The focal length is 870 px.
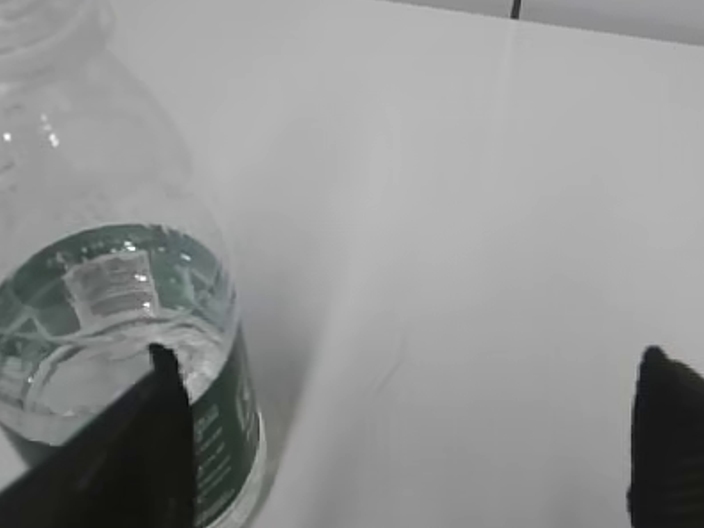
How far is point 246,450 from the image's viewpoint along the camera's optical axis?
0.731 feet

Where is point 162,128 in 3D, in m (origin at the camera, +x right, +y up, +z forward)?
(-0.079, 0.057, 0.372)

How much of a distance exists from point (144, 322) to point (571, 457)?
0.478 feet

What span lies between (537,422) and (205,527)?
11.0cm

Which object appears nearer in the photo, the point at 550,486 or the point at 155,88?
the point at 550,486

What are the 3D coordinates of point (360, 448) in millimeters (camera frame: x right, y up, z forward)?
(3, -57, 271)

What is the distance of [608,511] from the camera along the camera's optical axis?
10.10 inches

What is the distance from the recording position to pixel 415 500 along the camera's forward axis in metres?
0.259

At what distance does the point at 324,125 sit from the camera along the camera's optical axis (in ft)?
1.225

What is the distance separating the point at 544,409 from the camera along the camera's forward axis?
280 mm

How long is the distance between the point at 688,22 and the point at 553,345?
21.6 cm

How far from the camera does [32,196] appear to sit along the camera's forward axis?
1.136 ft

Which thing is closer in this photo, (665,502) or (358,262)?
(665,502)

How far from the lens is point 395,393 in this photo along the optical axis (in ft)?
0.931

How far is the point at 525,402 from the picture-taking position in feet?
0.924

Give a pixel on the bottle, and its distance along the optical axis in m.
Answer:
(84,287), 0.188 m

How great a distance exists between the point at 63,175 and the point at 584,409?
0.218 m

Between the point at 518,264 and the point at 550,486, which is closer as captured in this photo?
the point at 550,486
